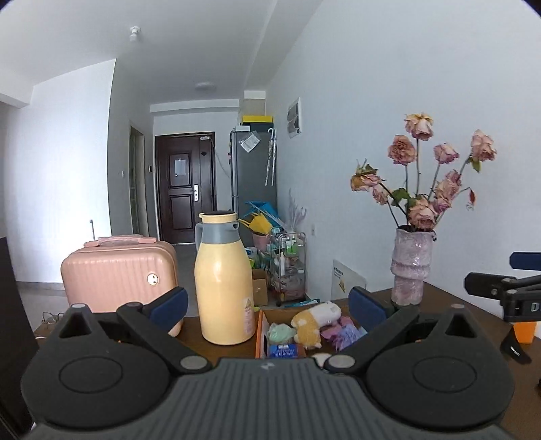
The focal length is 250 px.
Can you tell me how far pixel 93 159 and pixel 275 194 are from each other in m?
2.265

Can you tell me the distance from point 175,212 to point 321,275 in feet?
11.481

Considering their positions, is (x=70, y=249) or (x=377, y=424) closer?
(x=377, y=424)

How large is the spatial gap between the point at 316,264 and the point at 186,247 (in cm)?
313.1

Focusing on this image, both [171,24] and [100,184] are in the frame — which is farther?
[100,184]

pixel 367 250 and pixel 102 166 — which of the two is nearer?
pixel 367 250

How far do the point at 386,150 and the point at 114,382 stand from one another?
1.251 metres

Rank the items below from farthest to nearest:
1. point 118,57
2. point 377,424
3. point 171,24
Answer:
point 118,57
point 171,24
point 377,424

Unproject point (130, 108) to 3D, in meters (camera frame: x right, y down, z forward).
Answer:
(-1.941, -1.637, 2.856)

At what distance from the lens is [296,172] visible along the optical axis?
241.4 cm

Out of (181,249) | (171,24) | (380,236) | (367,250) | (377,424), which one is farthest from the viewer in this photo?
(181,249)

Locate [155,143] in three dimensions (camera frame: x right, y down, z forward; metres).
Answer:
(-2.190, -1.579, 4.297)

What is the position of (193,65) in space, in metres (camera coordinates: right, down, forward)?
(-0.973, -2.036, 2.642)

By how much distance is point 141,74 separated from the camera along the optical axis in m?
2.615

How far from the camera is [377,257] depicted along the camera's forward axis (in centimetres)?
121.9

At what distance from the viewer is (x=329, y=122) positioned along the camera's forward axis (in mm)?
1624

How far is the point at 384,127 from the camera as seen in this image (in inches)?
41.61

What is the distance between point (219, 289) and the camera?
1.782ft

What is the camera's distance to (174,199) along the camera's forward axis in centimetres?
454.7

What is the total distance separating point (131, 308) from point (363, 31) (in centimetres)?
156.1

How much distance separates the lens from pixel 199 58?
247.1 cm

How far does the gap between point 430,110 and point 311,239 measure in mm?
1506

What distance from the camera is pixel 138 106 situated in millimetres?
3203
